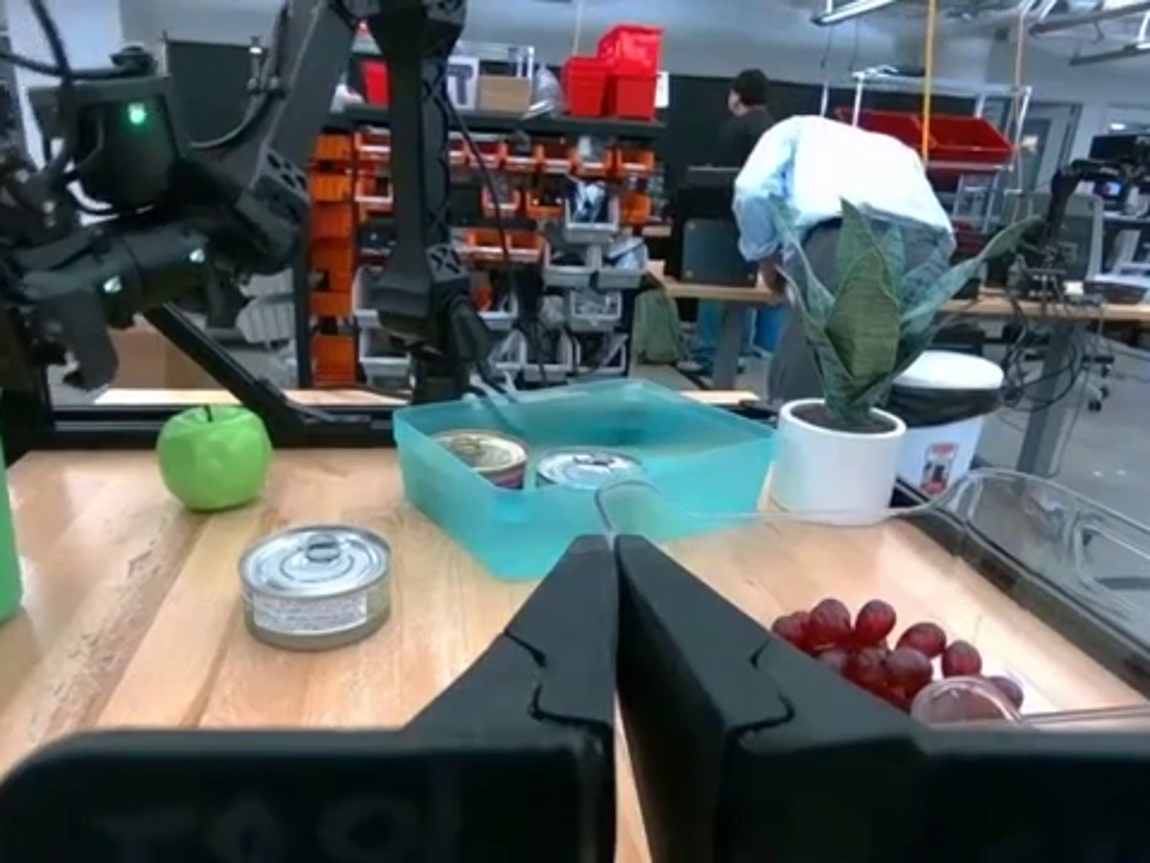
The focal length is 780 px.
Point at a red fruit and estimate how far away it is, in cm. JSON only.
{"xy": [875, 614], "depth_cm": 36.9}
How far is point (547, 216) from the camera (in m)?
2.23
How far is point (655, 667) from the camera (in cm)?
7.8
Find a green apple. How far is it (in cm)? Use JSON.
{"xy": [216, 444], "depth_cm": 55.1}
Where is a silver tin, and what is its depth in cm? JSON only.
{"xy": [317, 566], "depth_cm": 44.1}
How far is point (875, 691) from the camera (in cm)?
34.9
